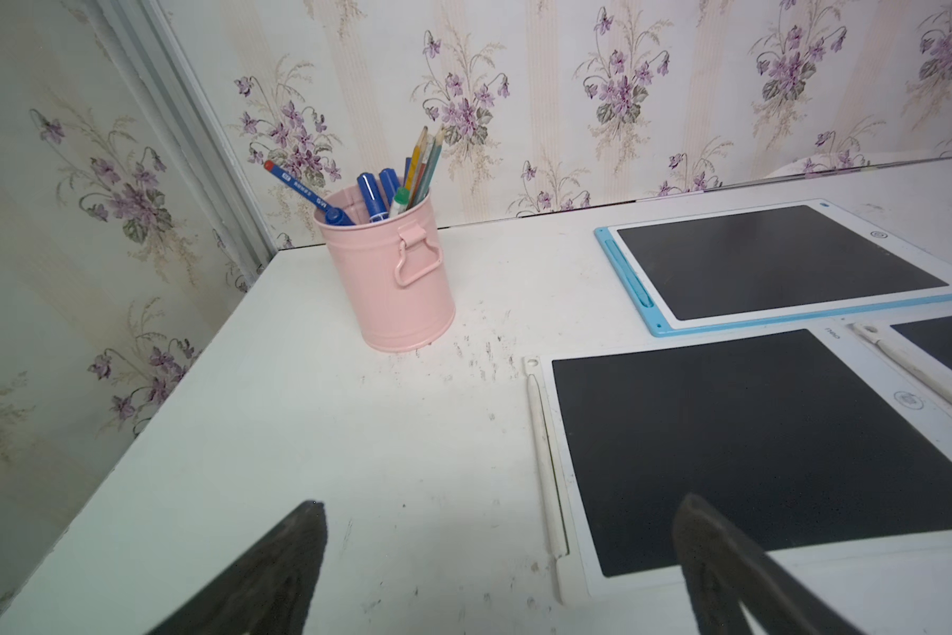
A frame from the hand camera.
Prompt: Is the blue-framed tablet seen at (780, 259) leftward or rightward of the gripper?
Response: right

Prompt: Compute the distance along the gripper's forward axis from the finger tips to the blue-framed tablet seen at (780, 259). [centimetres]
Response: 27.7 centimeters

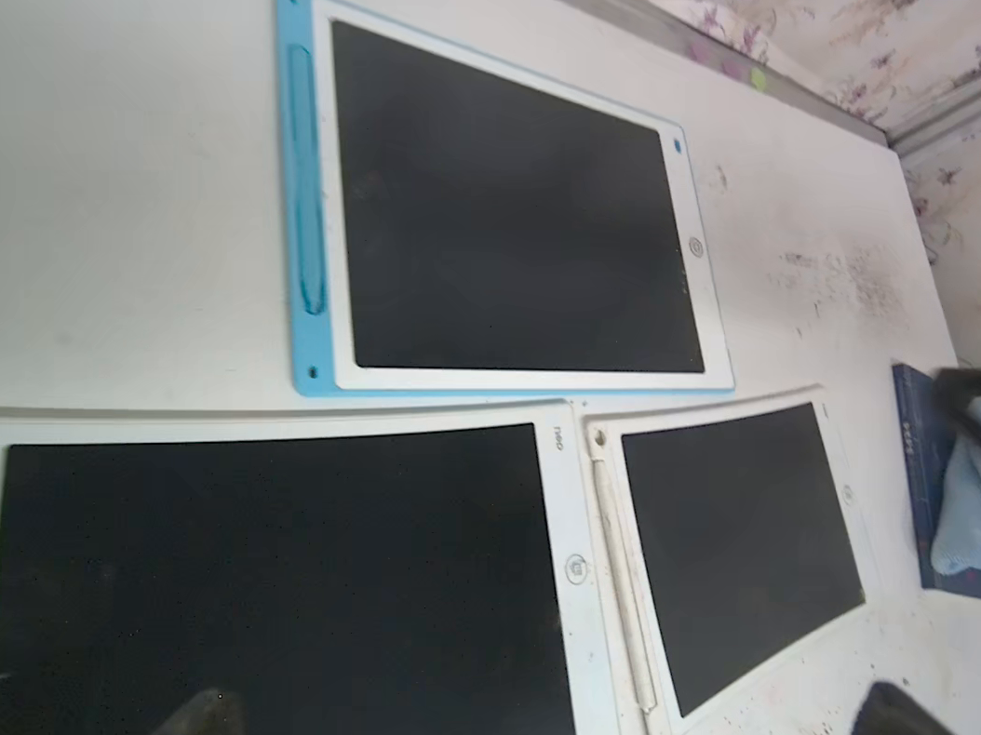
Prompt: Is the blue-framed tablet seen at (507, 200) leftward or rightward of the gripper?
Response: left

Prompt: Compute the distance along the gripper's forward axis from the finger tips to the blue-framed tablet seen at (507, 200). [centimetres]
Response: 28.5 centimeters

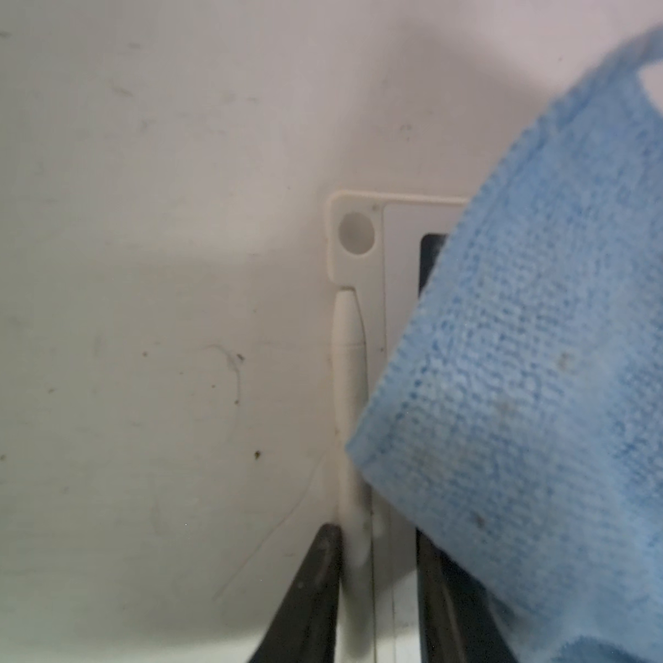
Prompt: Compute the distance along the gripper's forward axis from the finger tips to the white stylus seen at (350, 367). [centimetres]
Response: 0.6 centimeters

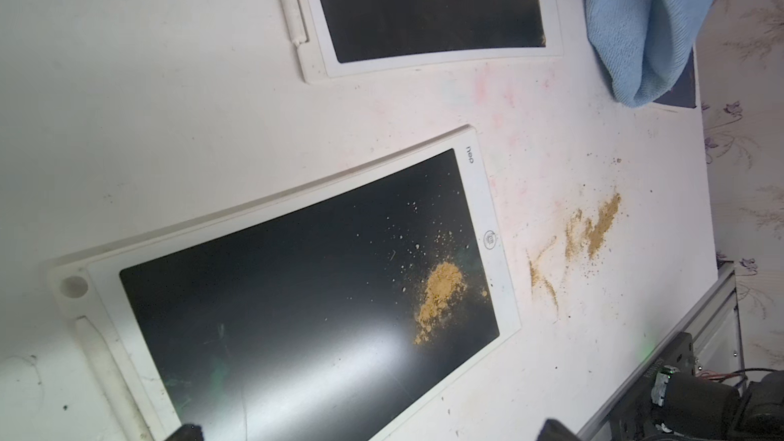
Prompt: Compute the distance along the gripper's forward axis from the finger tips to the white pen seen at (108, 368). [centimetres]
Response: 4.6 centimeters

